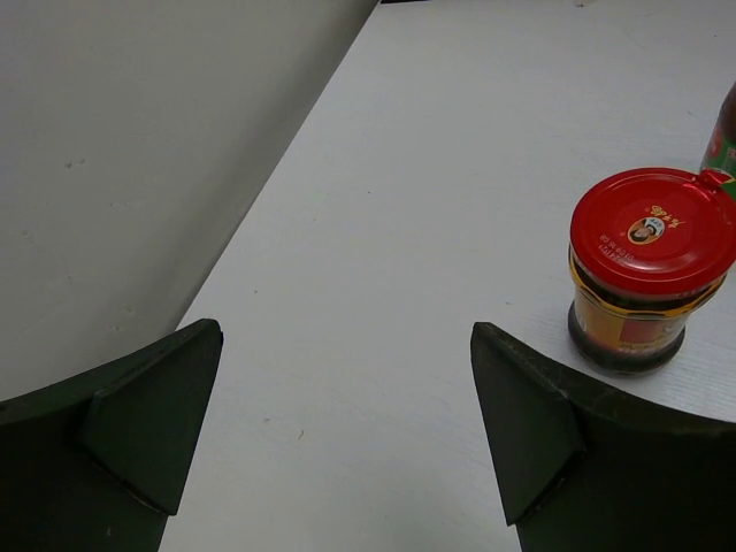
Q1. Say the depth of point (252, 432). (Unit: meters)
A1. ~0.376 m

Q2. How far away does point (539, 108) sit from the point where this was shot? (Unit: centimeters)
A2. ~42.1 cm

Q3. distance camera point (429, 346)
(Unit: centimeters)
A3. ~35.4 cm

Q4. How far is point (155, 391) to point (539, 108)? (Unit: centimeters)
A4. ~42.6 cm

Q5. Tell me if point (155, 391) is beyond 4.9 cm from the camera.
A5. Yes

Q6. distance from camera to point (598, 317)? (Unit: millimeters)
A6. ~238 mm

